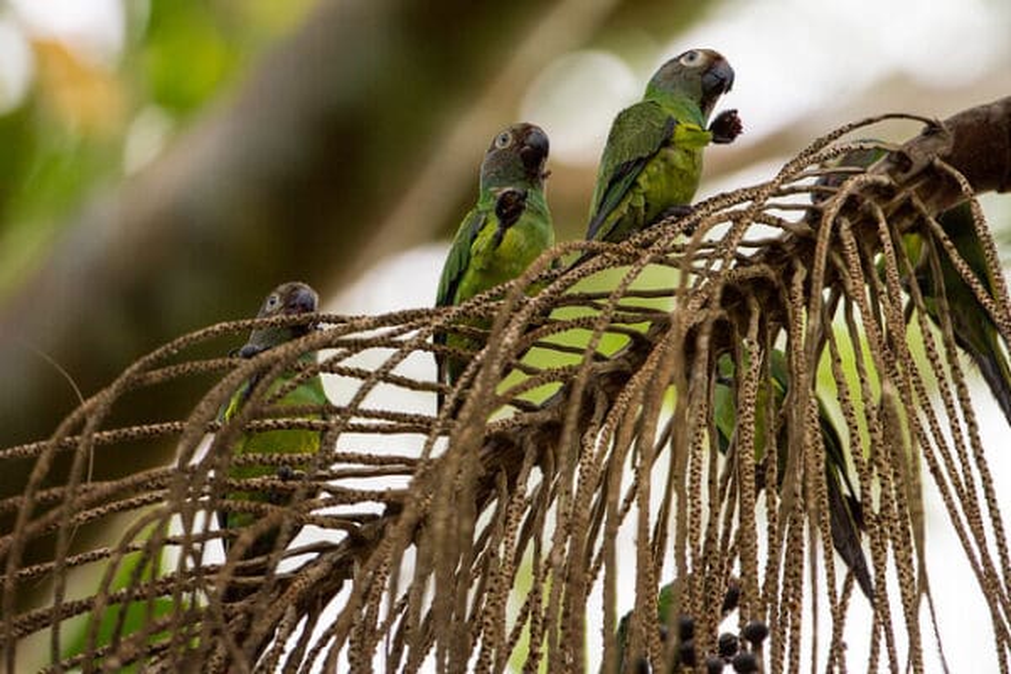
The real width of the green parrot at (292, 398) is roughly 0.07 metres.
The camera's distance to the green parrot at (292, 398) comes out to 1.62 metres.
